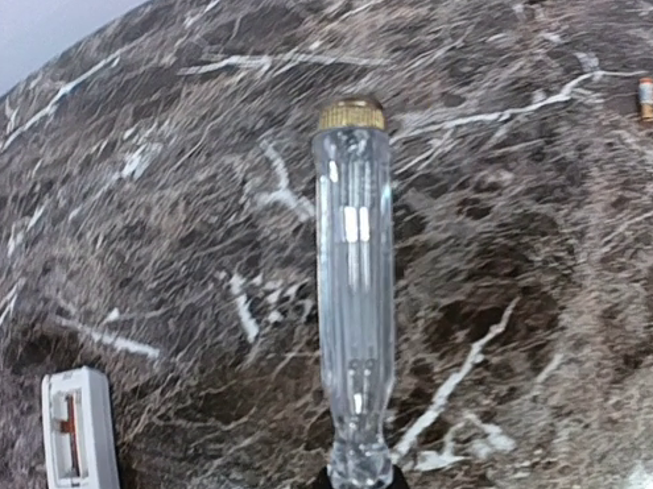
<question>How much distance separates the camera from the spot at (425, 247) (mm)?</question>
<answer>I'd say 228mm.</answer>
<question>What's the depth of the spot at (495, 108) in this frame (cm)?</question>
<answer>Estimated at 26.5cm.</answer>
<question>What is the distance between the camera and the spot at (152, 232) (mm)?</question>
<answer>Around 264mm.</answer>
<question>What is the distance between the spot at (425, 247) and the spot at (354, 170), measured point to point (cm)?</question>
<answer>I get 14.0cm.</answer>
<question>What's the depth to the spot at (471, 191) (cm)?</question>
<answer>Estimated at 23.9cm.</answer>
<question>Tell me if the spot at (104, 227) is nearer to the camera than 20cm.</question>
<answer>no</answer>
